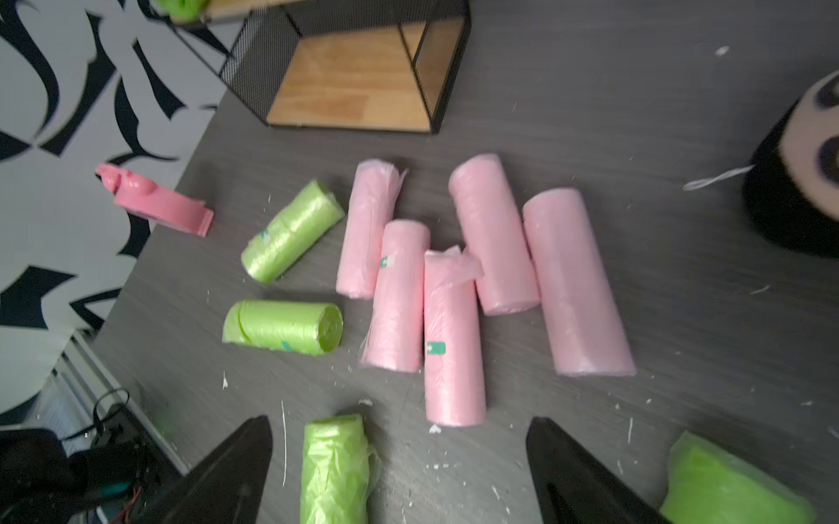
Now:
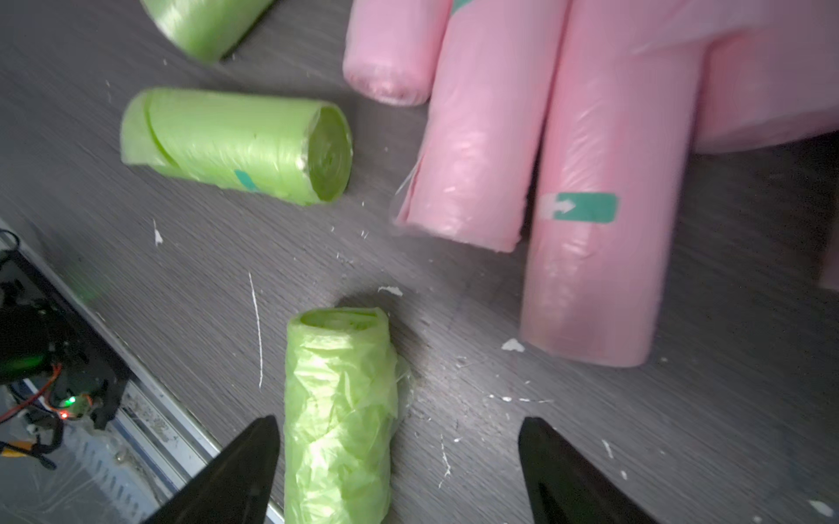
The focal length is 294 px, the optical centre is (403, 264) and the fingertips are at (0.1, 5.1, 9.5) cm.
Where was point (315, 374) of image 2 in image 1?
[319, 452]
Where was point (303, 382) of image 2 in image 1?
[312, 458]
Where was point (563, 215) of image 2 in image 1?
[429, 352]
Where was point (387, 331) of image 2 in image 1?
[361, 425]
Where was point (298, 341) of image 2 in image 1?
[310, 434]
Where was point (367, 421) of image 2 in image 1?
[348, 483]
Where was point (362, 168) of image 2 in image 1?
[348, 331]
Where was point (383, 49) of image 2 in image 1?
[352, 283]
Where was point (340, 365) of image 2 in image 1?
[332, 445]
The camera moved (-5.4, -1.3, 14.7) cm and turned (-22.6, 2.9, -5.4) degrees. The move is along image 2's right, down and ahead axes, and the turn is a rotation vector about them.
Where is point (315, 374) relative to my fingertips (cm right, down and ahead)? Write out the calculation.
In image 1: (319, 452)
Lens distortion: small, but non-square pixels can throw off triangulation
Estimated depth ≈ 14.2 cm
Right of the camera ≈ -4.3 cm
Down from the camera ≈ 5.0 cm
From the fingertips = (right, down, depth) - fingertips = (-4.3, 5.0, 14.2) - (0.1, 5.1, 9.5) = (-4.4, -0.1, 4.7) cm
Between the fingers? no
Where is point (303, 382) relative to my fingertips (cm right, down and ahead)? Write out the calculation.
In image 1: (312, 458)
Lens distortion: small, but non-square pixels can throw off triangulation
Estimated depth ≈ 14.4 cm
Right of the camera ≈ -4.9 cm
Down from the camera ≈ 5.4 cm
From the fingertips = (right, down, depth) - fingertips = (-4.9, 5.4, 14.4) - (0.1, 5.1, 9.5) = (-5.0, 0.3, 4.9) cm
Between the fingers? no
